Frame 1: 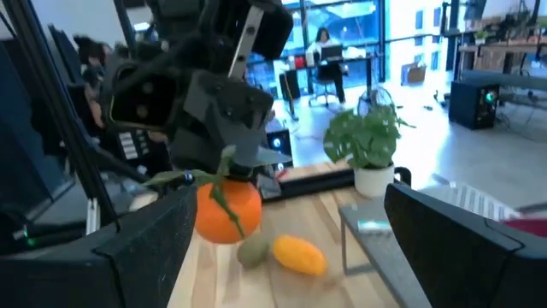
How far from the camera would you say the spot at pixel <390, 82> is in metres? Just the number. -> 4.86
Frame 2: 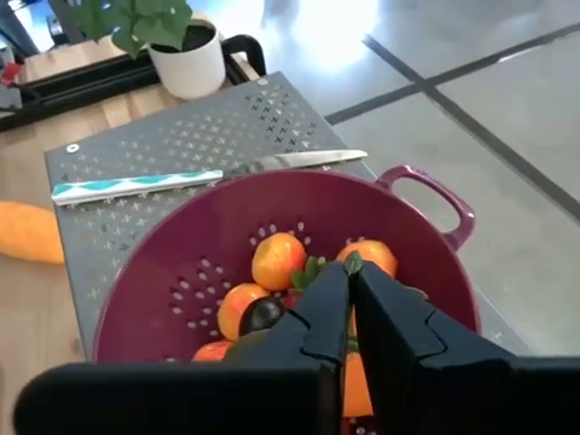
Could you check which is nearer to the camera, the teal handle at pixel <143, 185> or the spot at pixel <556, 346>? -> teal handle at pixel <143, 185>
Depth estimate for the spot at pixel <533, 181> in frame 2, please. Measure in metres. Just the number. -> 1.51
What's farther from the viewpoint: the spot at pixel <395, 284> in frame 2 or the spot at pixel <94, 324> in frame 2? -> spot at pixel <94, 324> in frame 2
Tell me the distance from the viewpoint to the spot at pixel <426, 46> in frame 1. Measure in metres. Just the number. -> 4.55
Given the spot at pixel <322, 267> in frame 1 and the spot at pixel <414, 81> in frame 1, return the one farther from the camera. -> spot at pixel <414, 81> in frame 1
